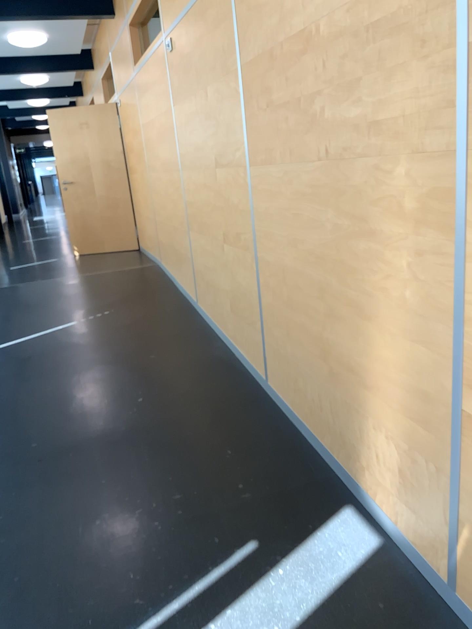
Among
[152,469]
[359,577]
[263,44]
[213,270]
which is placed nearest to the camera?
[359,577]

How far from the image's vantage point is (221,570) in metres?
1.98

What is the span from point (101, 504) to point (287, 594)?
0.95 metres

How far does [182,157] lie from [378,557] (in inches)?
128

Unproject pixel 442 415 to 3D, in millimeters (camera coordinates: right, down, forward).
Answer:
(640, 332, 1626)

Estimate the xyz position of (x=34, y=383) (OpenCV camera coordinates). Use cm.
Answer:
(-135, 51, 356)

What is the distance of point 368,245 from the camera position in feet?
6.16

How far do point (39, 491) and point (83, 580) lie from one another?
63 cm

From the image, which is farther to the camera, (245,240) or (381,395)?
(245,240)

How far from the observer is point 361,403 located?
6.97ft

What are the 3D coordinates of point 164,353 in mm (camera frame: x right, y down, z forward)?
(-517, 341, 3883)

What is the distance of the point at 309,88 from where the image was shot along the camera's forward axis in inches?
81.2

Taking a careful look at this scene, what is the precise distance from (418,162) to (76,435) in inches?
89.6

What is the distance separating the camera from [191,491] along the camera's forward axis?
7.91 feet

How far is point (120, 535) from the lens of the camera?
2182 millimetres

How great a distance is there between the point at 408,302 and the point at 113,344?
9.35ft

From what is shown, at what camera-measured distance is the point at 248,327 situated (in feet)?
11.0

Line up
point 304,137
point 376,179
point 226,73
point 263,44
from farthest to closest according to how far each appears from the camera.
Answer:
point 226,73, point 263,44, point 304,137, point 376,179

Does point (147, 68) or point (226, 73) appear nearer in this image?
point (226, 73)

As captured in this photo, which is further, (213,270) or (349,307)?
(213,270)

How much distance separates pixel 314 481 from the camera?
2.42 metres

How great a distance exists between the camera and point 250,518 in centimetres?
223

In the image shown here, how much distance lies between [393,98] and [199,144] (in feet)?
7.46
